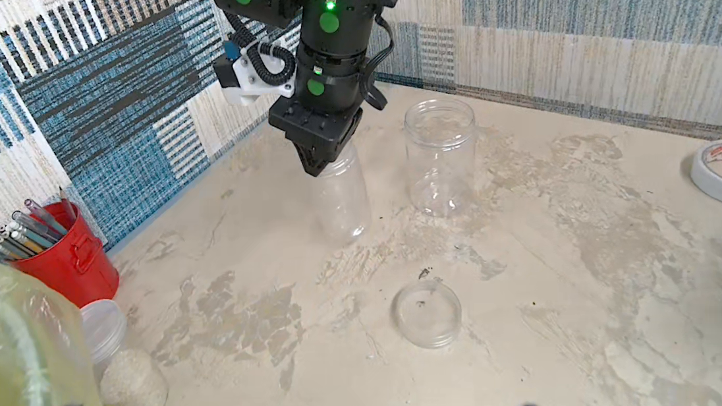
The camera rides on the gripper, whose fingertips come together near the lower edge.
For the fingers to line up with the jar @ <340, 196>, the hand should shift 4 cm to the right.
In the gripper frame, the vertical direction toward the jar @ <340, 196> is down.
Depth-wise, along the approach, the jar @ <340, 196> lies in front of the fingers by 38 cm.
